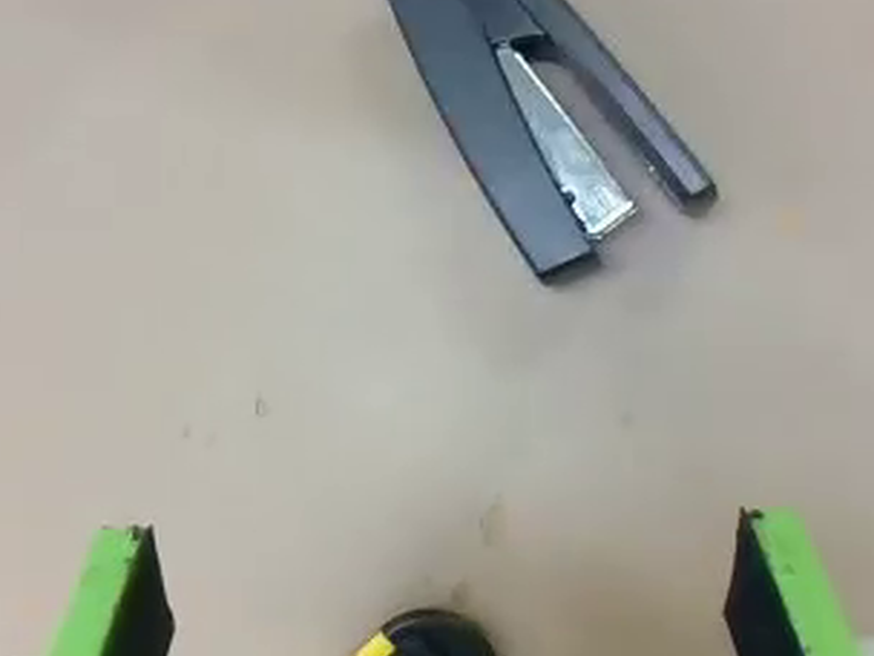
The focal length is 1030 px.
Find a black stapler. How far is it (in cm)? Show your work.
Location: (484, 15)
Opposite edges: (445, 123), (589, 27)
Size in pixels = sqrt((589 - 445)^2 + (123 - 27)^2) = 173 px
Physical size ≈ 4.8 cm
Distance = focal length * physical size / size in pixels = 1030 * 4.8 / 173 = 28.6 cm
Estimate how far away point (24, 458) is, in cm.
32.7
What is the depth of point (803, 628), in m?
0.108
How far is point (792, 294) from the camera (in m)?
0.282
